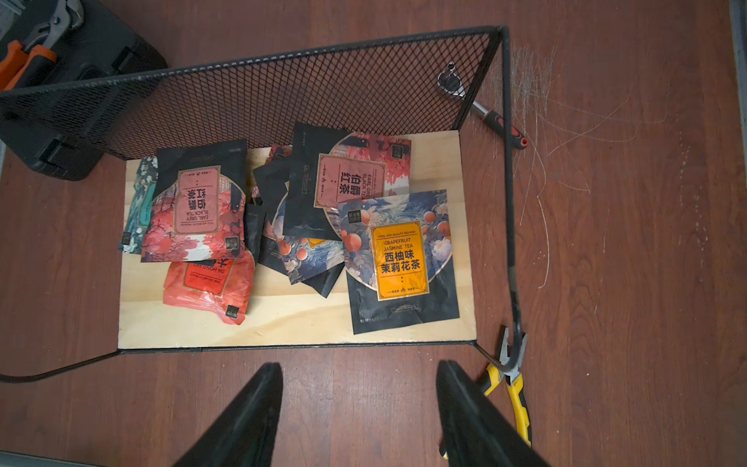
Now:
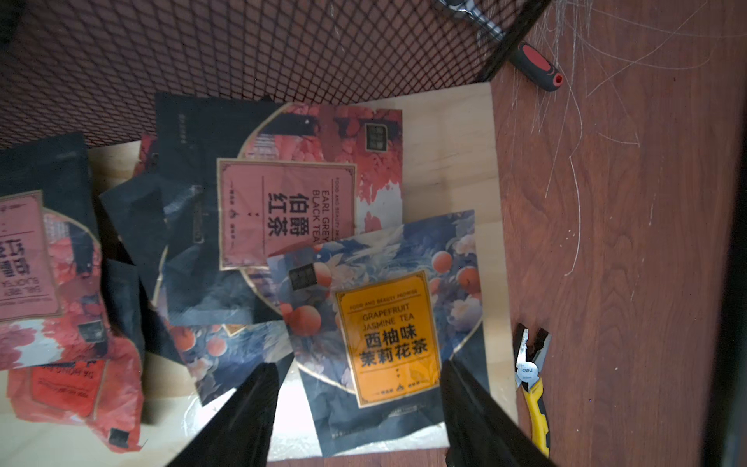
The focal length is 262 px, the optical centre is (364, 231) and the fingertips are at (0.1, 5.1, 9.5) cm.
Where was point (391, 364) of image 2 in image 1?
[398, 273]
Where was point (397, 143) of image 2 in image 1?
[408, 156]
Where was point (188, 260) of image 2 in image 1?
[297, 201]
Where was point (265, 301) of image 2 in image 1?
[333, 228]
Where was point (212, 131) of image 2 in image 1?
[317, 141]
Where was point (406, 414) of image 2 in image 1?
[406, 312]
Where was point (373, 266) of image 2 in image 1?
[392, 214]
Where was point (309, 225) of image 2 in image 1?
[360, 190]
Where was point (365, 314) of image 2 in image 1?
[386, 241]
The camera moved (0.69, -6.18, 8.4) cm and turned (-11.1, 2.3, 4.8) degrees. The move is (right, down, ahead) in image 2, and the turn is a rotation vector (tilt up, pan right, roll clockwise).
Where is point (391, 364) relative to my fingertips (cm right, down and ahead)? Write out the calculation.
In image 1: (398, 273)
Lens distortion: small
With the camera's turn undone = (398, 273) rotated by (11.1, -2.3, -4.8) degrees = (388, 219)
Disparity in y = 219 - 364 = -145 px
Pixels from centre = 219 - 231 = -12 px
Depth = (focal length · move down - pixels from centre · move ahead) / disparity = (262 · (-6.18) - (-12) · 8.4) / (-145) = (-1619.16 - (-100.8)) / (-145) = -1518.36 / (-145) = 10.5 cm
Right of the camera ≈ 1.1 cm
Down from the camera ≈ 5.0 cm
Offset = (right, down, depth) - fingertips = (1.1, 5.0, 10.5) - (0.1, 5.1, 9.5) = (1.0, -0.1, 1.0) cm
Between the fingers? maybe
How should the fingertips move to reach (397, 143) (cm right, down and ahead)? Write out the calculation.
In image 1: (408, 156)
Lens distortion: small, but non-square pixels can throw off triangulation
Depth ≈ 10.6 cm
Right of the camera ≈ 1.4 cm
Down from the camera ≈ -3.3 cm
Offset = (right, down, depth) - fingertips = (1.4, -3.3, 10.6) - (0.1, 5.1, 9.5) = (1.3, -8.4, 1.1) cm
Between the fingers? no
